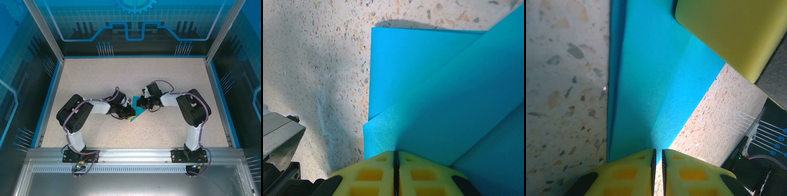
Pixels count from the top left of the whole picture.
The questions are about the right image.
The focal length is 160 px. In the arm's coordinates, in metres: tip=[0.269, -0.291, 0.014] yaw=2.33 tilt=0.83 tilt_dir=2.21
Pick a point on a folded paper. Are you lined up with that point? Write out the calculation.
Folded paper: at (652, 77)
Spot straight below the gripper: (652, 151)
Gap right in the image: about 0.001 m
Gap up in the image: about 0.049 m
Image right, in the arm's axes = (cos(yaw), sin(yaw)) = (cos(2.33), sin(2.33)) = (-0.688, 0.725)
Image up, in the arm's axes = (-sin(yaw), cos(yaw)) = (-0.725, -0.688)
Move = gap right * image right + gap up * image up = 0.001 * (-0.688, 0.725) + 0.049 * (-0.725, -0.688) = (-0.036, -0.033) m
New position = tip + move = (0.269, -0.291) + (-0.036, -0.033) = (0.233, -0.324) m
Distance to move = sqrt((-0.036)^2 + (-0.033)^2) = 0.049 m
Lined up (within 0.02 m)? 0.049 >= 0.02, so no
